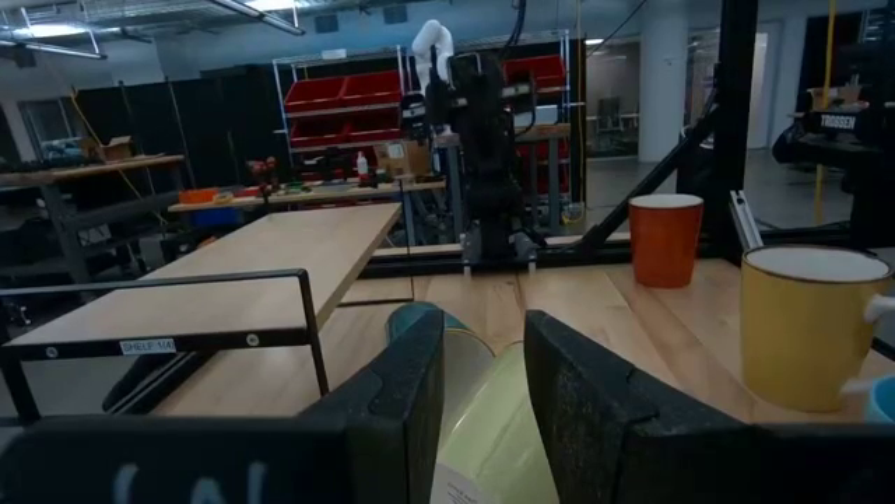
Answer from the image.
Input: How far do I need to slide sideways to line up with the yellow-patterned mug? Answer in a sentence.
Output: I need to move sideways to line up with the yellow-patterned mug, and the move is 26.2 centimetres right.
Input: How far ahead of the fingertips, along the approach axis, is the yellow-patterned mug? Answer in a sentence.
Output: Measured along the approach axis, the fingertips are short of the yellow-patterned mug by 20.7 centimetres.
